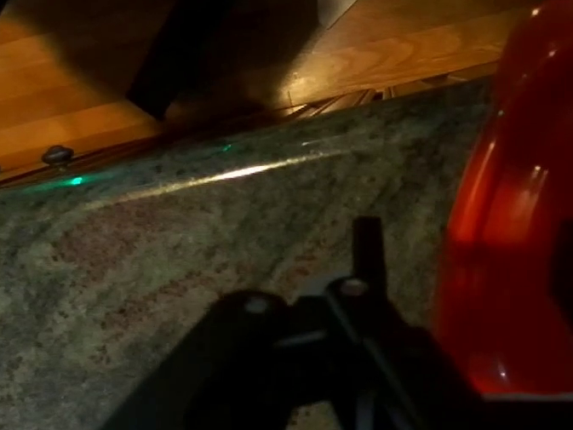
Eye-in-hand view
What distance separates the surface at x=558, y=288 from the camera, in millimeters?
~160 mm

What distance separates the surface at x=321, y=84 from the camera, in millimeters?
~1181 mm

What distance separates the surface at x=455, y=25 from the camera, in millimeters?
~1118 mm

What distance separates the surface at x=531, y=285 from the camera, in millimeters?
~197 mm

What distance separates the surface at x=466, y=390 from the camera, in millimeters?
~88 mm

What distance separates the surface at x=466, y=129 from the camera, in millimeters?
~267 mm

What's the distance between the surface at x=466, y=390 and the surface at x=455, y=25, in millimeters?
~1133 mm

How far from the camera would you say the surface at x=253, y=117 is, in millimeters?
~1208 mm

